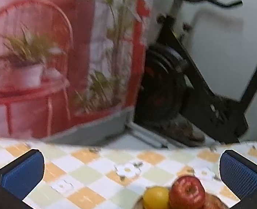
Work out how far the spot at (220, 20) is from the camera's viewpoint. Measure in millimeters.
About 1537 mm
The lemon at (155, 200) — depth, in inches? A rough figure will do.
About 18 in
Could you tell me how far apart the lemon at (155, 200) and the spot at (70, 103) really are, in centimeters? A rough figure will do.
About 84 cm
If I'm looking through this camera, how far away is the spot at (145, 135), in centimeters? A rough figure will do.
About 164 cm
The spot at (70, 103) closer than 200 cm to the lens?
Yep
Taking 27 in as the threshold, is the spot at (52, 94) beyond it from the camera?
Yep
